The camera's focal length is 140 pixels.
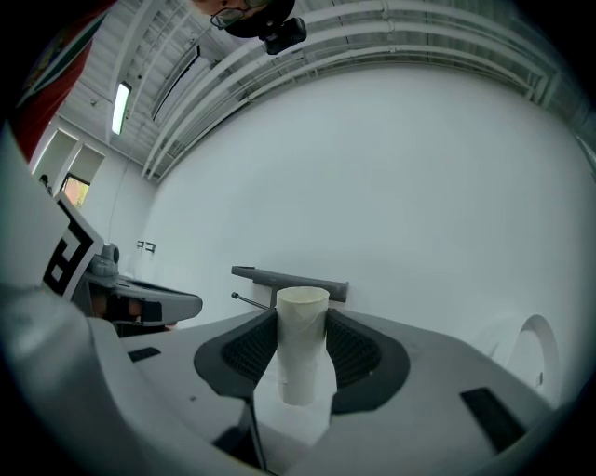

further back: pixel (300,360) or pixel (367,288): Pixel (367,288).
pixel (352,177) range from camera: 41 cm.
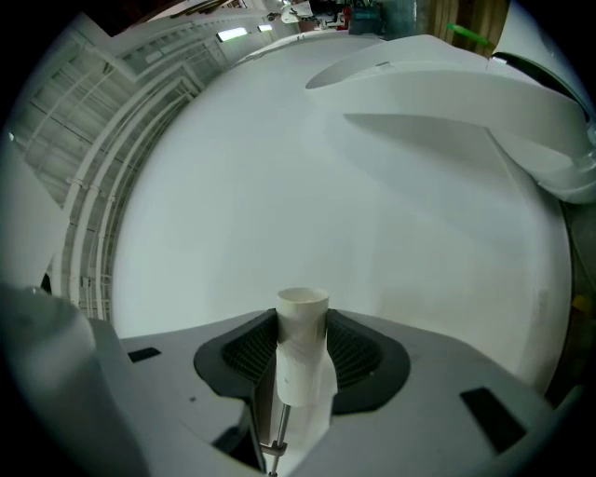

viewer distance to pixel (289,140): 28 cm.
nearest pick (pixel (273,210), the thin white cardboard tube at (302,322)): The thin white cardboard tube at (302,322).
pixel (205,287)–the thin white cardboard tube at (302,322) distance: 24 cm.
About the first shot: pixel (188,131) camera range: 137 cm.
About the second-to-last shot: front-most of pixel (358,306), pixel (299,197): Pixel (358,306).
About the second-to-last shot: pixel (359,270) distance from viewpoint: 32 cm.
